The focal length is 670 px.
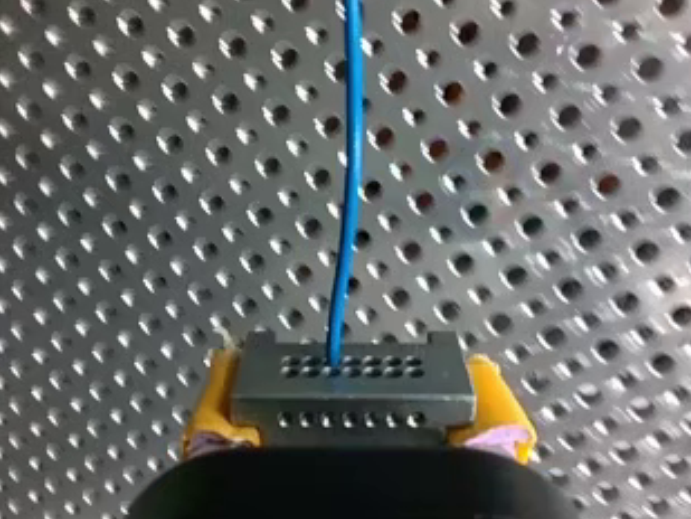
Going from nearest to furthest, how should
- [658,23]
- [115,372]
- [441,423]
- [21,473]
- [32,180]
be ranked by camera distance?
[441,423]
[658,23]
[32,180]
[115,372]
[21,473]

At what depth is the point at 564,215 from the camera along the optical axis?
24.2 cm

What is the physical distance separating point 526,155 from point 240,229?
112mm

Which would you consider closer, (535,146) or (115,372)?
(535,146)

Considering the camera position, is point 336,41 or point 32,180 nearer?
point 336,41

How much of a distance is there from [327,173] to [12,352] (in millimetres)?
172

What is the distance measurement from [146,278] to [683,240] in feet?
0.68

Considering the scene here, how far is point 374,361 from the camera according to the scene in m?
0.12

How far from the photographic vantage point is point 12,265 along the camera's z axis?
29.4cm

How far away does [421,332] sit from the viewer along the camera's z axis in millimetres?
266

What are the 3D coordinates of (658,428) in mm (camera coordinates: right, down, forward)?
(120, 65, 258)

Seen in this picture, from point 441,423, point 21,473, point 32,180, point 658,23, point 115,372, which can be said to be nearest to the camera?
point 441,423

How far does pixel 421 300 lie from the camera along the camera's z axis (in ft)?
0.86

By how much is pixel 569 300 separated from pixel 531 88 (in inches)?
3.09

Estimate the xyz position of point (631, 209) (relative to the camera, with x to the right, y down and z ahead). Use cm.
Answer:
(10.0, -1.7, 23.7)

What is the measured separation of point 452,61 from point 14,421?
258mm

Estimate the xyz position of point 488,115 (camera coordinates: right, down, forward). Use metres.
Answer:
(0.050, -0.050, 0.236)

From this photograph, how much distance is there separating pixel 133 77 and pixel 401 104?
104 mm

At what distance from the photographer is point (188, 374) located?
295 mm

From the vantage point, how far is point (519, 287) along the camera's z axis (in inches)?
9.94

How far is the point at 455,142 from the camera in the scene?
0.24 m

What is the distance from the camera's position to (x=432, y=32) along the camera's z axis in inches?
9.14

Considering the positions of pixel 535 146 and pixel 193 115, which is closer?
pixel 535 146
